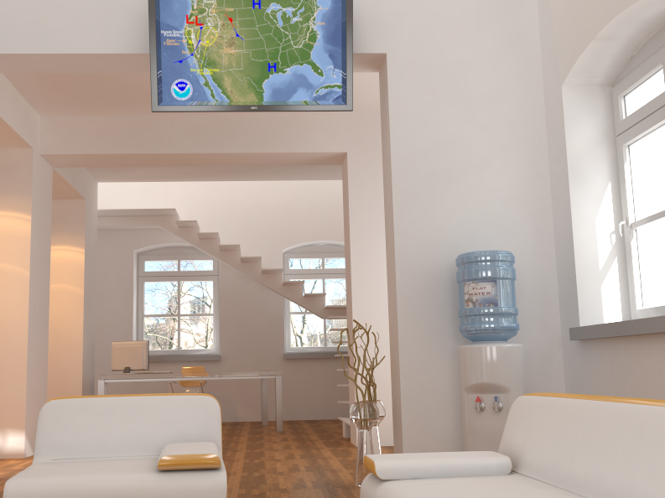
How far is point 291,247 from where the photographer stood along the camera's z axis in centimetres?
1169

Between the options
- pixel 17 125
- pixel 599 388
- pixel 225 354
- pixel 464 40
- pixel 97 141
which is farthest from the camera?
pixel 225 354

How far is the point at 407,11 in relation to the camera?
17.8 ft

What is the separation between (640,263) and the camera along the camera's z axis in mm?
4834

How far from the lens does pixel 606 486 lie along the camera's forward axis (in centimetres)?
223

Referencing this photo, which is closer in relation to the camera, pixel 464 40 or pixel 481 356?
pixel 481 356

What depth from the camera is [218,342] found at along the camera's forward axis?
1155 centimetres

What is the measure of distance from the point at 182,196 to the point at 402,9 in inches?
267

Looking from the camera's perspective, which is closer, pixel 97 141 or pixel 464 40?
pixel 464 40

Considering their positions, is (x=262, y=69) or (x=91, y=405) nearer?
(x=91, y=405)

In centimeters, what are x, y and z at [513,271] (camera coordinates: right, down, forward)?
(115, 14, 480)

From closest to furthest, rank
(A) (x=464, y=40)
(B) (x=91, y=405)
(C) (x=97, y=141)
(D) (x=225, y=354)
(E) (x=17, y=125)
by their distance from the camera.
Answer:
(B) (x=91, y=405) < (A) (x=464, y=40) < (E) (x=17, y=125) < (C) (x=97, y=141) < (D) (x=225, y=354)

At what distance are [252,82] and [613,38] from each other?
2.31 meters

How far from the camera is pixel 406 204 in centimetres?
519

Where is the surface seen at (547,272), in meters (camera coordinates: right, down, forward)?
(1.48, 0.16, 5.21)

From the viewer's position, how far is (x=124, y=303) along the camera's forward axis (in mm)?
11163

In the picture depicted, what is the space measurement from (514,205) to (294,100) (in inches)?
66.8

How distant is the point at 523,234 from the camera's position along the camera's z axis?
17.2ft

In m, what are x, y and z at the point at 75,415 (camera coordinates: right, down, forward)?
(-1.28, 0.83, 3.65)

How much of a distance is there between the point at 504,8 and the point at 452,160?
1213 mm

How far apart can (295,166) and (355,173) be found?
2149 millimetres

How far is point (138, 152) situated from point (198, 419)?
4440 mm

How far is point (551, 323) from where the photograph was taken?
203 inches
